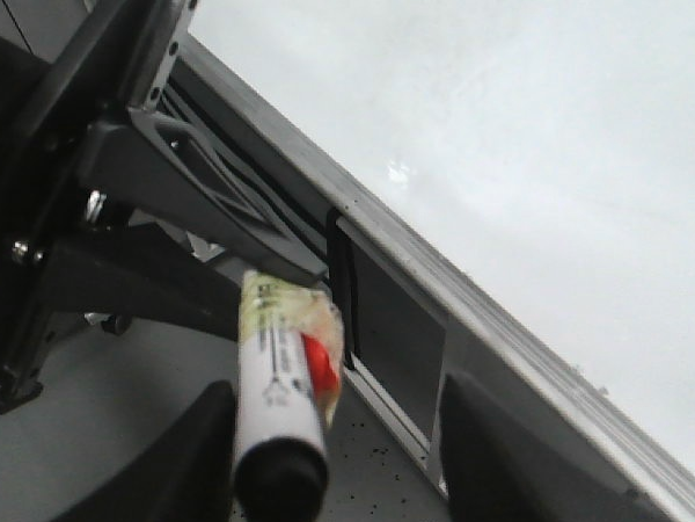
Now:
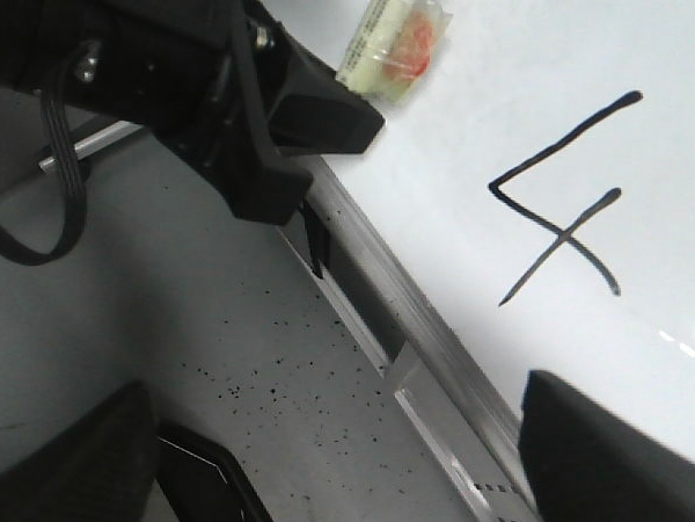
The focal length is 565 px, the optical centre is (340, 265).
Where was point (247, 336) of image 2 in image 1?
hidden
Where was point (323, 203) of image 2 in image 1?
[342, 197]
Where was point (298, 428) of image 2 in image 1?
out of view
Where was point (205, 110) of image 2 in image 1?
moved
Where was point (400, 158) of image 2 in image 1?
[402, 144]
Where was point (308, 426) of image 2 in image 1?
out of view
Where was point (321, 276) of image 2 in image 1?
[353, 367]
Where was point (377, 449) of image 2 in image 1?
out of view
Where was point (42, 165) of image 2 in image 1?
[87, 316]
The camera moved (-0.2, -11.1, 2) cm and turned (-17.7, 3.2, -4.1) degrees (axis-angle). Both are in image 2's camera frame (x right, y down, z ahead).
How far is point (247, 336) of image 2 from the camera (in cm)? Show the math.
In image 1: hidden, so can't triangulate
Depth by eye ~ 119.5 cm
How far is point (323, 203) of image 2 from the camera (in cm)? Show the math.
In image 1: (342, 197)
Lens distortion: small
Without the rotation = (342, 197) rotated by (17.7, -3.2, 4.1) degrees = (321, 6)
Parallax in y = 6 - 203 = -197 px
Pixels from centre = 6 - 265 = -259 px
Depth = (focal length * move down - pixels from centre * move ahead) / parallax = (565 * (-11.1) - (-259) * 2) / (-197) = (-6271.5 - (-518)) / (-197) = -5753.5 / (-197) = 29.2 cm
